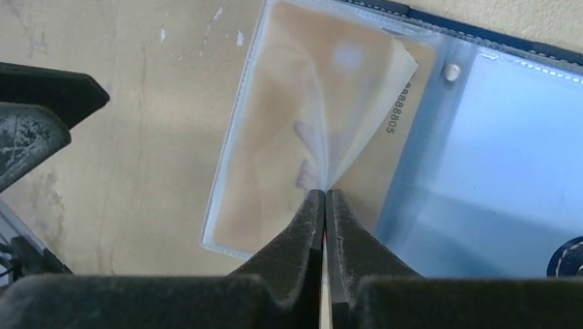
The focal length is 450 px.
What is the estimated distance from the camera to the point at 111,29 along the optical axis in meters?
0.312

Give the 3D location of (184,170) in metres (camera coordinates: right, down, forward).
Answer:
(-0.062, 0.003, 0.272)

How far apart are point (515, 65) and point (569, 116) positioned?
0.021 metres

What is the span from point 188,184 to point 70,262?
8.76 inches

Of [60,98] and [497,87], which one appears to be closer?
[497,87]

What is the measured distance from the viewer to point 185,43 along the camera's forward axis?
0.832ft

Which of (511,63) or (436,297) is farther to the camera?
(511,63)

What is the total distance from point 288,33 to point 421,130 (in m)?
0.053

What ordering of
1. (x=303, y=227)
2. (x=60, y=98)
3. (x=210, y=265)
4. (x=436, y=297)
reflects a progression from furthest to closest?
1. (x=210, y=265)
2. (x=60, y=98)
3. (x=303, y=227)
4. (x=436, y=297)

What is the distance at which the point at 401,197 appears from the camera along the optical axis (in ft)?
0.495

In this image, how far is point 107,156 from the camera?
0.342 m

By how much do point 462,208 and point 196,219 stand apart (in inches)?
6.71

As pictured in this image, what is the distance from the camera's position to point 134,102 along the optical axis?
11.98 inches

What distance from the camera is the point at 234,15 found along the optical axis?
222 mm

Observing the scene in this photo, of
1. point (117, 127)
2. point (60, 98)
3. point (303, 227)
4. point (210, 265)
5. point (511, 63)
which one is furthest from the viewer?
point (117, 127)

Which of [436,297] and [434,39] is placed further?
[434,39]

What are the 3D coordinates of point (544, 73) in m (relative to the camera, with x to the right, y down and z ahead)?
(0.073, -0.026, 0.124)

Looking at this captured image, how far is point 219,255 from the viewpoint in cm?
25.9

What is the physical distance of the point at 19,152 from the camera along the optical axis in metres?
0.140

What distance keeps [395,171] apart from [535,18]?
63 mm

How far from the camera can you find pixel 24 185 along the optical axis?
0.491m

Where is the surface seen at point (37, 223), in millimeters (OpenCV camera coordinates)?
(-256, 60, 479)

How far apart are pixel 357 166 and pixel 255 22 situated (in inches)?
4.07
